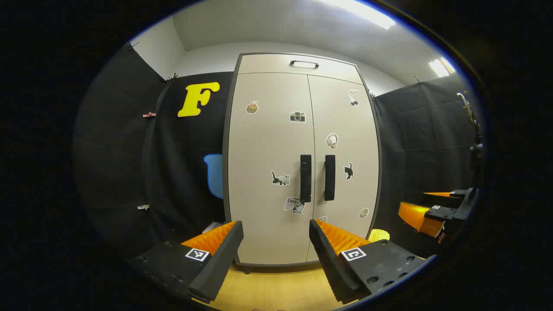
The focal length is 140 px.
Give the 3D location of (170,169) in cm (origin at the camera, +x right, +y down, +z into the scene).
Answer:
(-63.9, 8.4, 65.9)

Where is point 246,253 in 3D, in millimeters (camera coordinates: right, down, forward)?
(-100, 375, 357)

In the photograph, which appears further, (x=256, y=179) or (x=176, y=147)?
(x=176, y=147)

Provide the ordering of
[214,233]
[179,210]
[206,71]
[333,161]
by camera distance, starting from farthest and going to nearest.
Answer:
[206,71] > [179,210] > [333,161] > [214,233]

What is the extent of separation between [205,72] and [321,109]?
973mm

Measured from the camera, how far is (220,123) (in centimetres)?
74.7

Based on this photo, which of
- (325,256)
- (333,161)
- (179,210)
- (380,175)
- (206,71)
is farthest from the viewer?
(206,71)

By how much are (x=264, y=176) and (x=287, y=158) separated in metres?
0.084

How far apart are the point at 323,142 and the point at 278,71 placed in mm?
324

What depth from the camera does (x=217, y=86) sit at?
2.501 ft

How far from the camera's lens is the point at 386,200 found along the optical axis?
0.621 m

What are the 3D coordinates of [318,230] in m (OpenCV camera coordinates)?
(0.043, 0.084, 0.117)

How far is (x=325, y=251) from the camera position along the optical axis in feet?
0.264

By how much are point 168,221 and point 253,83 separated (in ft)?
3.351

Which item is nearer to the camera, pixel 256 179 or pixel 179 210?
pixel 256 179

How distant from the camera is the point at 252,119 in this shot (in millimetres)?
381

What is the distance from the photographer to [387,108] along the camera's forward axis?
2.062 ft

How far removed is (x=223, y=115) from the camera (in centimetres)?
75.3

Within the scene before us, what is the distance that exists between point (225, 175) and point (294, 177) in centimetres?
19.4

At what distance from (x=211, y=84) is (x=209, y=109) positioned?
9.54 inches

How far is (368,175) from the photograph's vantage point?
38.0cm

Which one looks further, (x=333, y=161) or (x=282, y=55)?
(x=282, y=55)

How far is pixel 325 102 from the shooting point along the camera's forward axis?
15.39 inches
